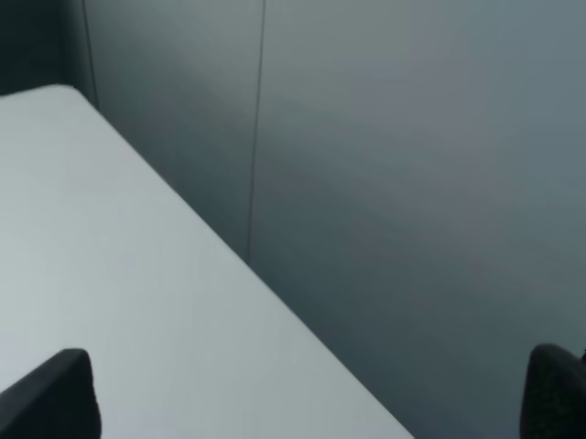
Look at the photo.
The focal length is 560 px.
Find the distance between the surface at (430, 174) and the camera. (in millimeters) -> About 459 millimeters
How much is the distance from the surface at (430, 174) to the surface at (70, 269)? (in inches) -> About 12.0 inches
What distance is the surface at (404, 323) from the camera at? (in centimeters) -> About 54.6 centimeters
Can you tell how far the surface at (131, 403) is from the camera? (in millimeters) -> About 375 millimeters
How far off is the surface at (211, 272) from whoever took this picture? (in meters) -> About 0.464 meters
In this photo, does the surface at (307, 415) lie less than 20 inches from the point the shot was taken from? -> Yes
